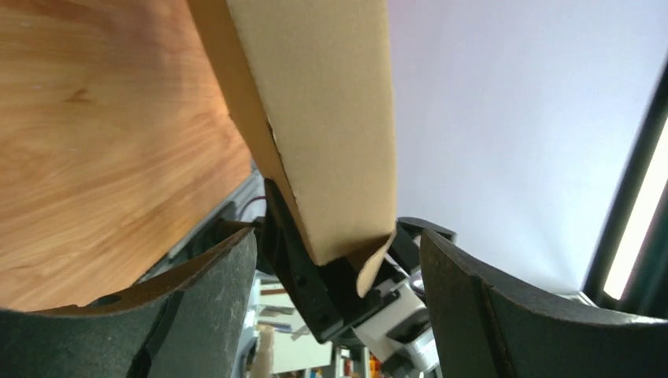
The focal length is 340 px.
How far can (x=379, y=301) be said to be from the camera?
0.27 m

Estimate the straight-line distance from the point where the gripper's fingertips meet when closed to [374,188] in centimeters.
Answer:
4.8

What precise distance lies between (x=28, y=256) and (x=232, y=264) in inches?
9.13

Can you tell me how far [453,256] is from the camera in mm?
108

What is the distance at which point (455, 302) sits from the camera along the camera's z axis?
101mm

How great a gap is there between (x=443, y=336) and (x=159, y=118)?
0.40 meters

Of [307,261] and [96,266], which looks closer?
[307,261]

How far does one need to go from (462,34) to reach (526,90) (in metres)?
0.20

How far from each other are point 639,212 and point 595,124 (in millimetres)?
1732

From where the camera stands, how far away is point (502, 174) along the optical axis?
2.770ft

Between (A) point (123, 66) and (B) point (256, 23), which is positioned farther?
(A) point (123, 66)

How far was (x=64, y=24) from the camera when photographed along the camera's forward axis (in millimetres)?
257

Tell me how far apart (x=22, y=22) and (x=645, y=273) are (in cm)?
268.3

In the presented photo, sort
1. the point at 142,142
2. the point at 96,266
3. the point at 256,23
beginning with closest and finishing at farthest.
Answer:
the point at 256,23
the point at 96,266
the point at 142,142

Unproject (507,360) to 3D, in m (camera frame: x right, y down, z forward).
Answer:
(0.035, 0.035, 0.070)

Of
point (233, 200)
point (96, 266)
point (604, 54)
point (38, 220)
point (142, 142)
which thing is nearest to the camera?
point (38, 220)

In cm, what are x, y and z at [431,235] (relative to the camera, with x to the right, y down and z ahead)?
(3.6, 1.7, 13.4)

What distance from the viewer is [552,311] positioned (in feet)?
0.21

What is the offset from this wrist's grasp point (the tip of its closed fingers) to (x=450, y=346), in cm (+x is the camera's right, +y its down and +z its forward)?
(3.6, 3.1, -4.4)

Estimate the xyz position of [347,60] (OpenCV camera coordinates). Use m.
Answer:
(0.003, -0.054, 0.140)

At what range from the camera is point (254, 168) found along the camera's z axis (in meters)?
0.84

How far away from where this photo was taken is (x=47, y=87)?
247 mm

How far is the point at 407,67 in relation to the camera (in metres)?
0.79

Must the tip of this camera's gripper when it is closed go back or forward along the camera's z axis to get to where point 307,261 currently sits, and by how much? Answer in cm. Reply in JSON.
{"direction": "forward", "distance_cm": 10.9}

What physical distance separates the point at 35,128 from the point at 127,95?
0.360 ft

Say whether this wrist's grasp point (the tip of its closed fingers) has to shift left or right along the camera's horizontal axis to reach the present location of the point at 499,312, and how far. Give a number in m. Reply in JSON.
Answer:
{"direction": "right", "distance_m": 0.036}

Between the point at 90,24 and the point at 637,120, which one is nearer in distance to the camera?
the point at 90,24
